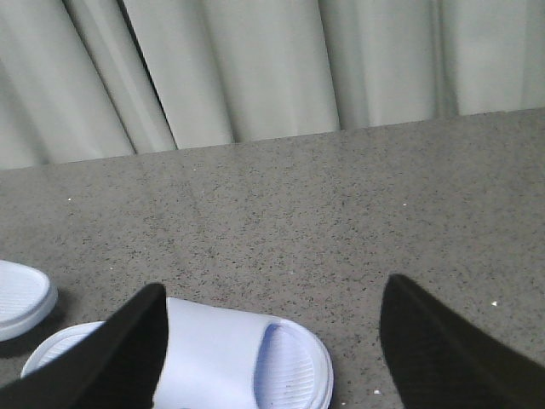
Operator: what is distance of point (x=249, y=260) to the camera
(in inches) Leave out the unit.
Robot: 16.6
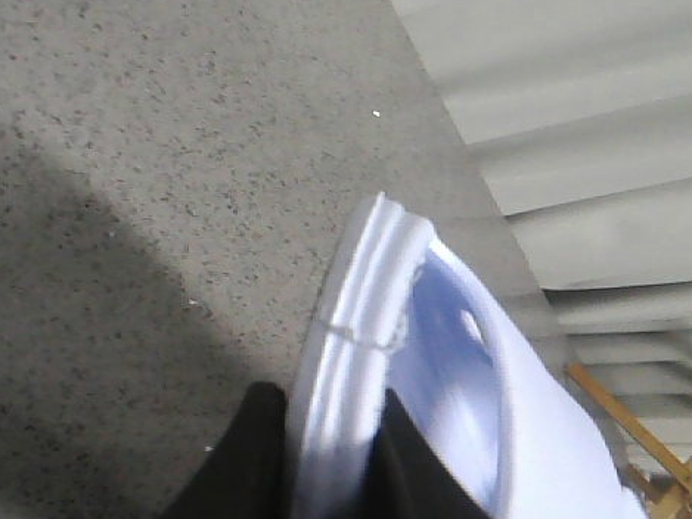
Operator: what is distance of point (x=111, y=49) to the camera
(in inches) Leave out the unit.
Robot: 10.9
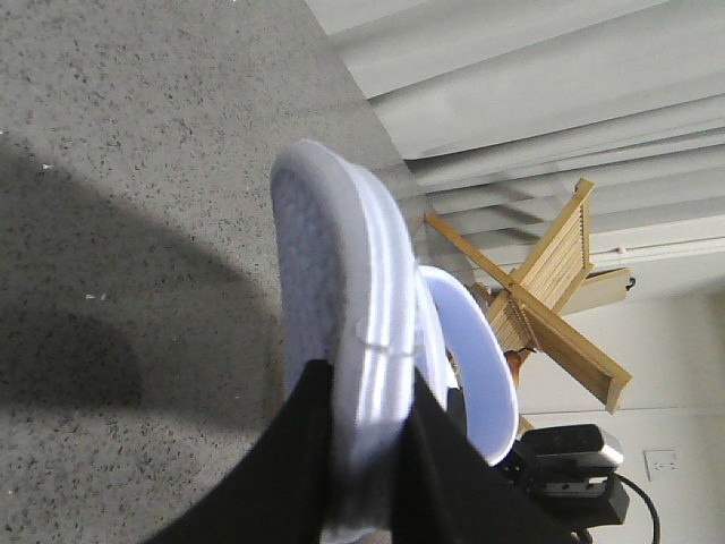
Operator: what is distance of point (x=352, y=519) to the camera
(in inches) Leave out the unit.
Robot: 3.5
